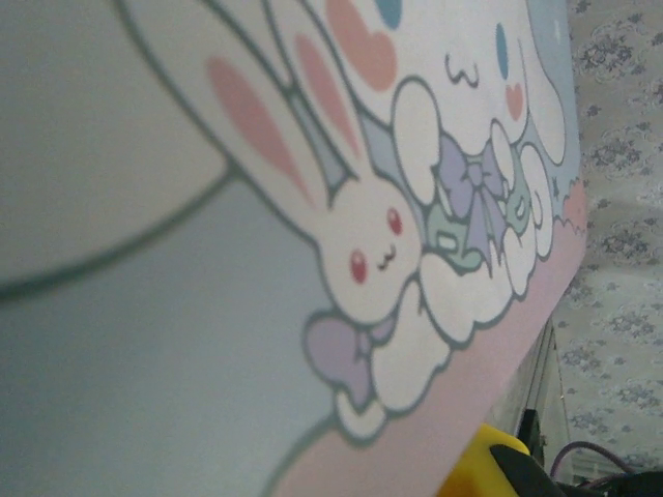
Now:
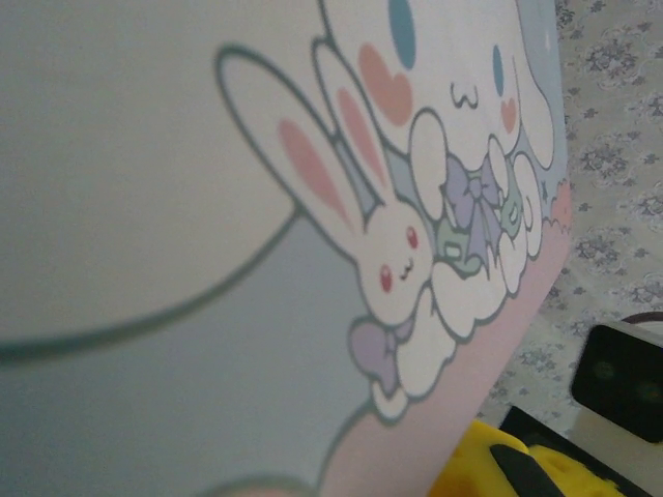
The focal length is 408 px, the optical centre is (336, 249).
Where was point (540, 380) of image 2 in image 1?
[637, 346]
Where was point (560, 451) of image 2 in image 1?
out of view
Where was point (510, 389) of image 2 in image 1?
[603, 360]
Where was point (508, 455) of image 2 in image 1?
on the gripper
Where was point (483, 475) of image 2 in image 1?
on the gripper
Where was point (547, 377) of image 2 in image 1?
[646, 342]
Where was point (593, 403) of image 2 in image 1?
out of view
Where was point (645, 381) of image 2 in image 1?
out of view
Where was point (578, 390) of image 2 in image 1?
out of view
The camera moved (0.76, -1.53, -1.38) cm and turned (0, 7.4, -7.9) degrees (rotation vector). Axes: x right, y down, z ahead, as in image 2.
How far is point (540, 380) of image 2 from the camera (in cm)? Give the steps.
Same point in image 1: (637, 346)
Lens distortion: small
With the camera's turn undone = (637, 346) rotated by (0, -7.4, 7.9) degrees = (548, 372)
Shift in x = 548 - 540 = 8 px, too small to triangulate
Depth by eye ~ 61.2 cm
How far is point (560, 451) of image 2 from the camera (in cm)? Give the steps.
Same point in image 1: out of view, so can't triangulate
Depth by eye ~ 17.5 cm
